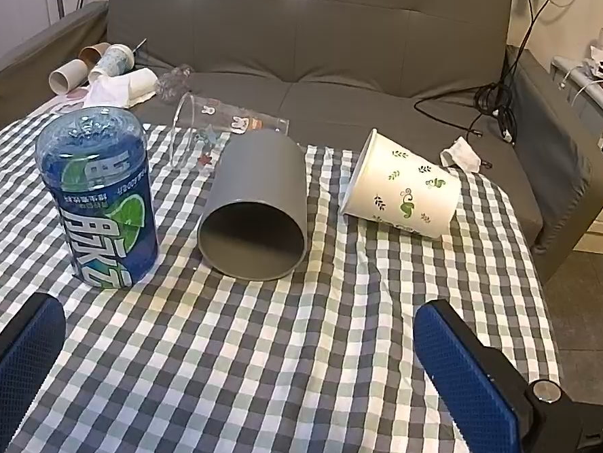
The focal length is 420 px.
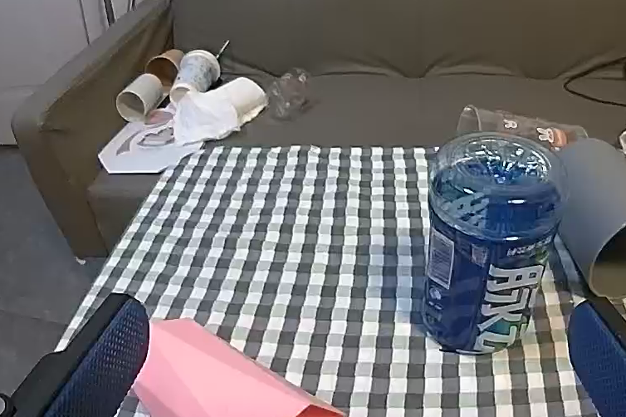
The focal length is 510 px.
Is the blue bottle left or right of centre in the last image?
Right
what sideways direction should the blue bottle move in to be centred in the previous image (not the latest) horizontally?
Right
